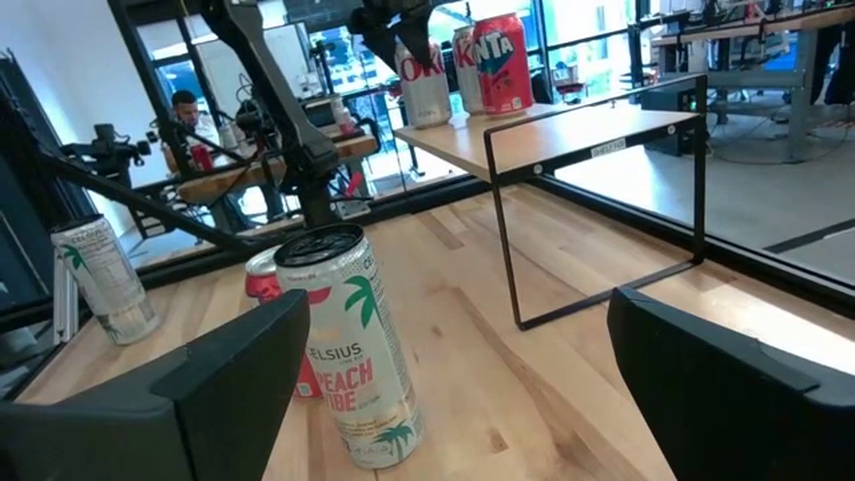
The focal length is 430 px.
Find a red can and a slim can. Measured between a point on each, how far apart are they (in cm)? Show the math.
Red can: at (500, 34), depth ≈ 52.5 cm
Slim can: at (325, 261), depth ≈ 22.9 cm
Gap in the image plane ≈ 30.0 cm
Depth gap = 52.5 − 22.9 = 29.6 cm
Distance = √(gap in the image plane² + depth gap²) = √(30.0² + 29.6²) = 42.1 cm
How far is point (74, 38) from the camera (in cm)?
297.1
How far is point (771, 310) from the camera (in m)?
0.342
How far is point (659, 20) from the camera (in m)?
2.733
